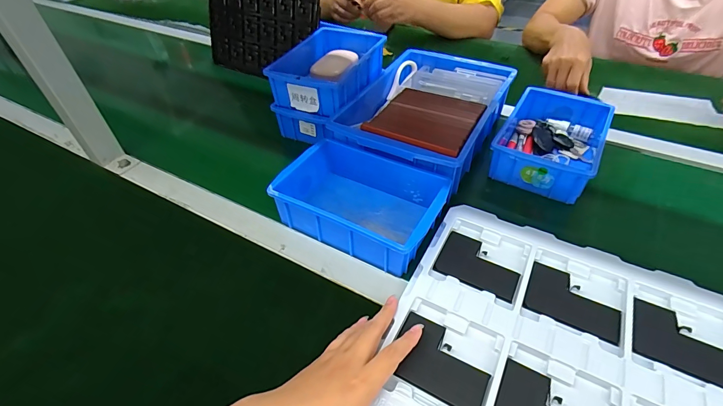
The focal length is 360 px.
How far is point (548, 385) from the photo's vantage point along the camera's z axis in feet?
1.08

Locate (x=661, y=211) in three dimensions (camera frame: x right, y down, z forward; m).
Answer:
(0.387, 0.011, 0.471)

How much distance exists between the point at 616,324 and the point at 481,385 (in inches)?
6.33

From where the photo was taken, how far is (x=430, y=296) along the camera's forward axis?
0.39 m

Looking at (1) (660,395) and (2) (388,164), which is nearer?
(1) (660,395)

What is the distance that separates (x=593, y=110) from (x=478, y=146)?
0.20m

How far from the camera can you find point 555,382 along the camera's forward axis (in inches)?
13.10

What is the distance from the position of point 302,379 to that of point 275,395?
26 mm

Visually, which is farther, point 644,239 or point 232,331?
point 644,239

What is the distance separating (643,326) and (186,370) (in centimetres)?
46.1

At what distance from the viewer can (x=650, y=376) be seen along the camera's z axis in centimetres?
32.9

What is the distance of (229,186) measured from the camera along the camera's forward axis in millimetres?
1309

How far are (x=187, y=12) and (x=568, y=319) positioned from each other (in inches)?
68.59

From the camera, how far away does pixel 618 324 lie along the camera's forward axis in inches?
14.60

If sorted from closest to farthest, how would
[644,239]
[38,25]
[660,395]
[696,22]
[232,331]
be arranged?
[660,395] < [232,331] < [644,239] < [38,25] < [696,22]

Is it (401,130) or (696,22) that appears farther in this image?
(696,22)

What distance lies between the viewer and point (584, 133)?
23.86 inches

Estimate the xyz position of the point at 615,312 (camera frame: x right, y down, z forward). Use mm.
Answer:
(265, 115, 381)

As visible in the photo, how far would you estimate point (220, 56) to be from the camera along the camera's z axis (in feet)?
2.92

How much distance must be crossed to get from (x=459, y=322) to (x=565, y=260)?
15.9 cm

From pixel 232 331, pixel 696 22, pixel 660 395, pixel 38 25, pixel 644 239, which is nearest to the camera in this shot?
pixel 660 395

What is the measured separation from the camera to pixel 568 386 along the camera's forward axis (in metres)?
0.33

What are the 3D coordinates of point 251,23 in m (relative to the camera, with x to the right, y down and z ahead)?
(-0.251, -0.407, 0.829)
